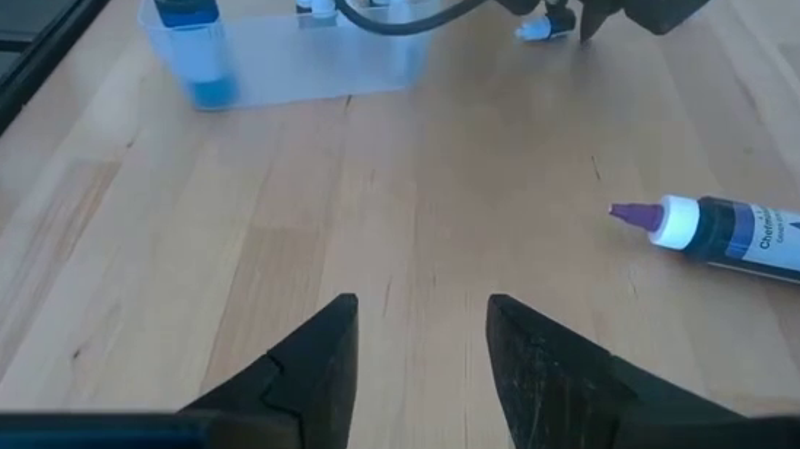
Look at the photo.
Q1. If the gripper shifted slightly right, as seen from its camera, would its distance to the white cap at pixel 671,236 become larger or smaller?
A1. Smaller

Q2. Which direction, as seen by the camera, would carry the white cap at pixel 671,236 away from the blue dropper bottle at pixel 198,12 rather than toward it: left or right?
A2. Right

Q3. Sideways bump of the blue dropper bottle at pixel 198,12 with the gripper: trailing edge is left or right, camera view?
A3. Right

